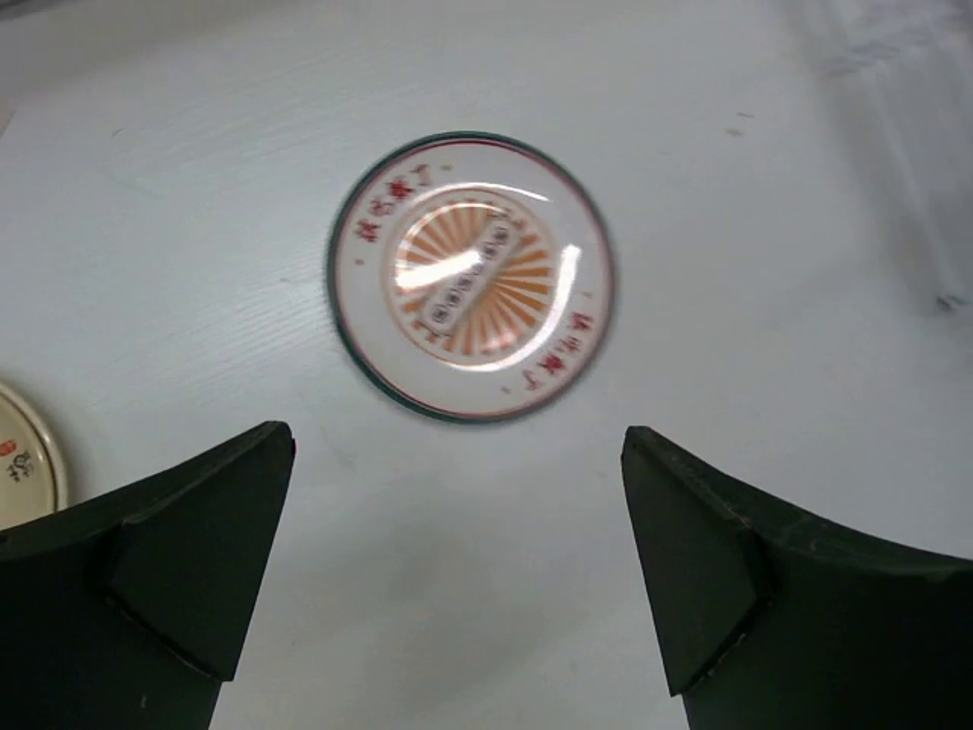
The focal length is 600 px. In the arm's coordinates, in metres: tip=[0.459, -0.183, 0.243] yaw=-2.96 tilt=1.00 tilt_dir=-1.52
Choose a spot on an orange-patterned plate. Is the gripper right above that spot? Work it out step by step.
Orange-patterned plate: pixel (472, 269)
Going straight down, the gripper lands at: (399, 436)
Error right in the image ≈ 0.044 m
Error up in the image ≈ 0.105 m
Image right, in the arm's axes = (cos(yaw), sin(yaw)) = (cos(-2.96), sin(-2.96)) = (-0.984, -0.181)
Image up, in the arm's axes = (-sin(yaw), cos(yaw)) = (0.181, -0.984)
Move = error right × image right + error up × image up = 0.044 × (-0.984, -0.181) + 0.105 × (0.181, -0.984) = (-0.024, -0.111) m
Goal = tip + move = (0.459, -0.183) + (-0.024, -0.111) = (0.435, -0.294) m
Length of the move = √((-0.024)² + (-0.111)²) = 0.114 m
Lined up (within 0.02 m)? 0.114 ≥ 0.02, so no
